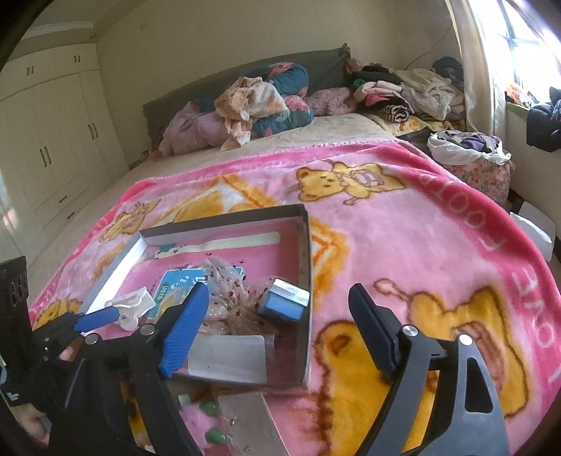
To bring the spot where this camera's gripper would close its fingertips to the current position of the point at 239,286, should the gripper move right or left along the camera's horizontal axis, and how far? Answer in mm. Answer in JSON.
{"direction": "left", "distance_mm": 37}

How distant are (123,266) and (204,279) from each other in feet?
0.570

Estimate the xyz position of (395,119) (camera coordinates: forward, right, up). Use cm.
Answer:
(110.9, 75.4, 71.5)

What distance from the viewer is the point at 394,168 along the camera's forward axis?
38.5cm

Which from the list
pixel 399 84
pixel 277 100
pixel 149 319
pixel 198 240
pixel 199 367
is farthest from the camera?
pixel 399 84

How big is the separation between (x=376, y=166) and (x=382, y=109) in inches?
42.42

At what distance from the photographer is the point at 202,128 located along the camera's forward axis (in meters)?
1.103

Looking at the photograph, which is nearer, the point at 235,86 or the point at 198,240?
the point at 198,240

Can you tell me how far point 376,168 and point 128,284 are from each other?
0.527 m

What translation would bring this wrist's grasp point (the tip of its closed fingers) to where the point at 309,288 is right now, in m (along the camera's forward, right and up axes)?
(0.044, 0.024, -0.011)

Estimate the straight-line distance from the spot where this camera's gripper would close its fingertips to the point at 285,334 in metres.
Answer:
0.054

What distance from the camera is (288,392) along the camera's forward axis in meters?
0.116

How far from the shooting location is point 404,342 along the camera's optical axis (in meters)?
0.065

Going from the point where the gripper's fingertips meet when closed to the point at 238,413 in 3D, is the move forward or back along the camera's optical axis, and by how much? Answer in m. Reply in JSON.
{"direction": "back", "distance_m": 0.025}

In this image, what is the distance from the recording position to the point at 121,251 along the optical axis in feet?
0.967

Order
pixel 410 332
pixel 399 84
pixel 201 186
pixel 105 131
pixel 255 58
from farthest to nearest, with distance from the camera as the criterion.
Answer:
1. pixel 105 131
2. pixel 255 58
3. pixel 399 84
4. pixel 201 186
5. pixel 410 332

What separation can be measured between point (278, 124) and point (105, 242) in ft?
3.139

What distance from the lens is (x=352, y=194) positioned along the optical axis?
35.3 centimetres

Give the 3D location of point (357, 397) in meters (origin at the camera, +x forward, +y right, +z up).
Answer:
(0.114, 0.058, -0.122)

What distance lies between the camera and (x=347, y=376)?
0.432ft

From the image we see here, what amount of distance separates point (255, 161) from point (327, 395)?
0.604 meters

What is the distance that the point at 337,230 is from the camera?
0.931 feet

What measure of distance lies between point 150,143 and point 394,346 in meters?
2.861

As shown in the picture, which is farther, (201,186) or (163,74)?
(163,74)

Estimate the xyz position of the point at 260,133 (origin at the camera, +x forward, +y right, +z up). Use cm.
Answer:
(105.6, -9.6, 51.0)

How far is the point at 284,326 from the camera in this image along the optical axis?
158 millimetres

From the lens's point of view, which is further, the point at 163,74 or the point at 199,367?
the point at 163,74
